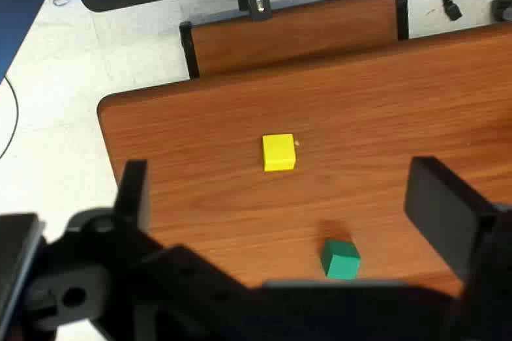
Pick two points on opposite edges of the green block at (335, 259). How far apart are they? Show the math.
True size ≈ 4.2 cm
Endpoints: (321, 257), (360, 263)
Apparent size = √((360 - 321)² + (263 - 257)²) = 39 px
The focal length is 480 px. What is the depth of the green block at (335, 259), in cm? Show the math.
Distance from the camera = focal length × true size / apparent size = 480 × 4.2 / 39 = 51.7 cm
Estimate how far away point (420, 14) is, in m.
1.212
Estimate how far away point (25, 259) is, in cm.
9.8
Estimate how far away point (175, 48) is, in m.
1.283
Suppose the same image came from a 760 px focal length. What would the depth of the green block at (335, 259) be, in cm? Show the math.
Distance from the camera = focal length × true size / apparent size = 760 × 4.2 / 39 = 81.8 cm
